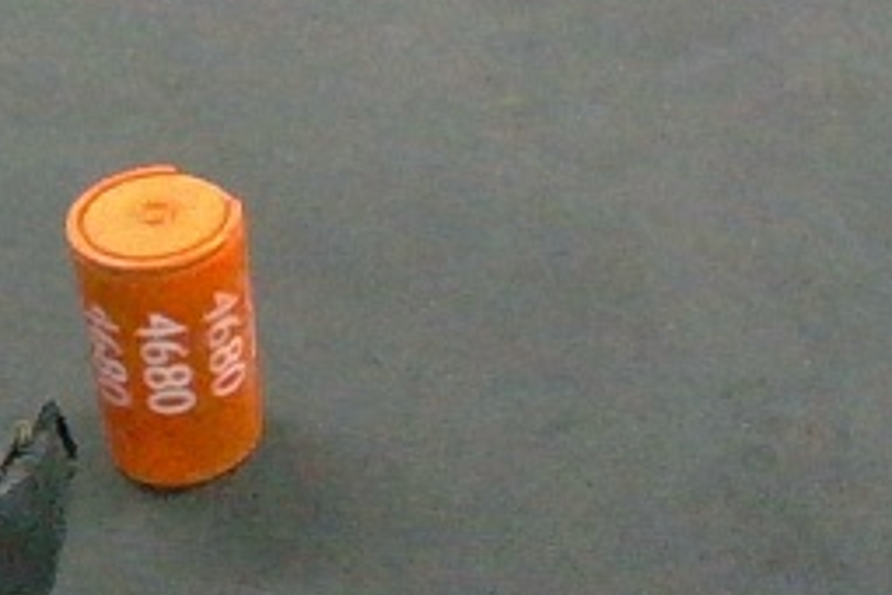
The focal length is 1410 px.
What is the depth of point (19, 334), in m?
0.45
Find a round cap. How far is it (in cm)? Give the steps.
Location: (148, 218)
Edges: (71, 217), (236, 217)
Size in pixels = 236 - 71 = 165 px
True size ~ 4.3 cm
Depth = focal length * true size / size in pixels = 1410 * 4.3 / 165 = 36.7 cm
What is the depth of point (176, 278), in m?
0.36
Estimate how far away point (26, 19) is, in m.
0.66
